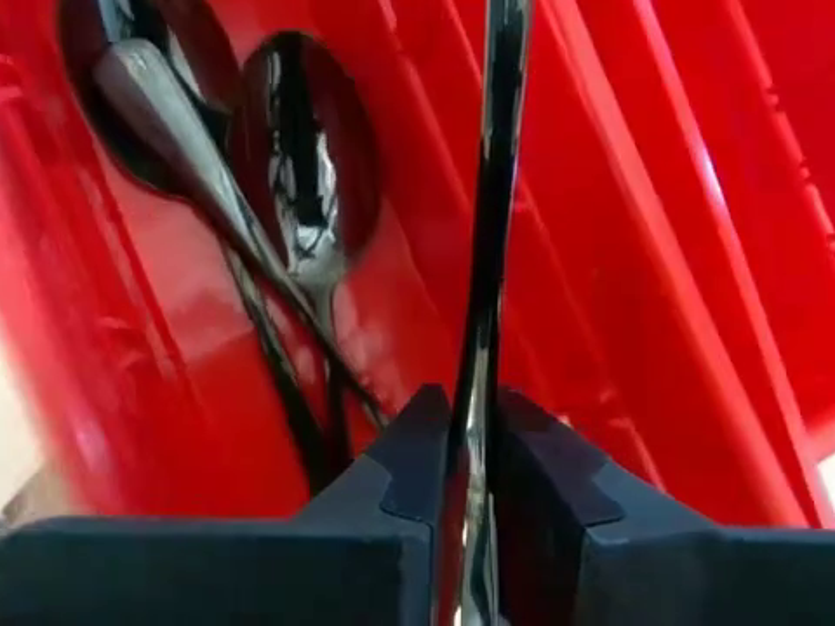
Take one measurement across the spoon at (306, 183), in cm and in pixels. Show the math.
Actual size ≈ 3.8 cm
Endpoints: (257, 211), (374, 147)
Apparent size = √((374 - 257)² + (211 - 147)²) = 133 px
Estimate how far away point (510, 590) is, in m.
0.076
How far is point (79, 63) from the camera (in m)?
0.133
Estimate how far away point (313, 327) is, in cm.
16.2
